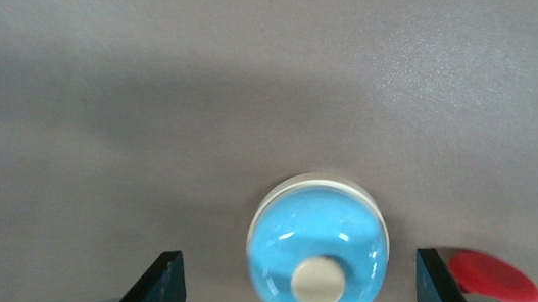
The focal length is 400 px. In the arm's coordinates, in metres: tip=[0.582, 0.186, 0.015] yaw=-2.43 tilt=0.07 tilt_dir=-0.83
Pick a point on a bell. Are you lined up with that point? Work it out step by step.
Bell: pixel (319, 249)
Going straight down, the gripper lands at: (300, 256)
Error right in the picture ≈ 0.008 m
Error up in the picture ≈ 0.009 m
Picture right, in the arm's axes = (cos(yaw), sin(yaw)) = (cos(-2.43), sin(-2.43)) = (-0.757, -0.653)
Picture up, in the arm's axes = (-sin(yaw), cos(yaw)) = (0.653, -0.757)
Move = error right × picture right + error up × picture up = 0.008 × (-0.757, -0.653) + 0.009 × (0.653, -0.757) = (0.000, -0.012) m
Goal = tip + move = (0.582, 0.186) + (0.000, -0.012) = (0.582, 0.174) m
Distance to move = √(0.000² + (-0.012)²) = 0.012 m
Lined up (within 0.02 m)? 0.012 < 0.02, so yes
